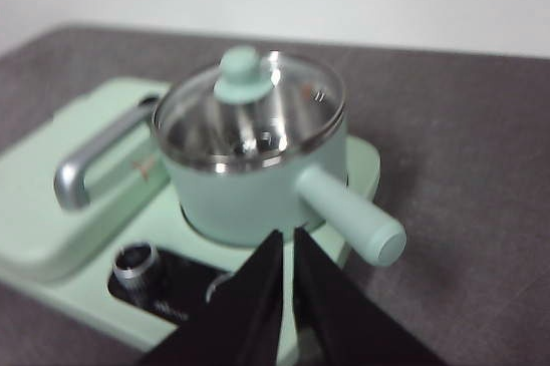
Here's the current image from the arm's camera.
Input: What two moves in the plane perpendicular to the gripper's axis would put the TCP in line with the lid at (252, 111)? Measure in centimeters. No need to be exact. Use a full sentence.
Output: To center the lid at (252, 111) on the tool axis, the gripper moves 3 cm left and 4 cm down.
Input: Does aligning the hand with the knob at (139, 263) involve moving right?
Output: No
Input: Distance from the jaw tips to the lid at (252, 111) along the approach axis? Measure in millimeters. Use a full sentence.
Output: Along the gripper's pointing direction, the lid at (252, 111) lies ahead of the fingertips by 233 mm.
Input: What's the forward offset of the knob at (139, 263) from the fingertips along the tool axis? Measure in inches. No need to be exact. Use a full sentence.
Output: Only counting the approach direction, the knob at (139, 263) is forward of the fingertip plane by 7 in.
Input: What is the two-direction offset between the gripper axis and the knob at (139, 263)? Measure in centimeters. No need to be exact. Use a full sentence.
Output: In gripper coordinates, pointing the fingers straight at the knob at (139, 263) calls for a shift of 11 cm left and 14 cm down.
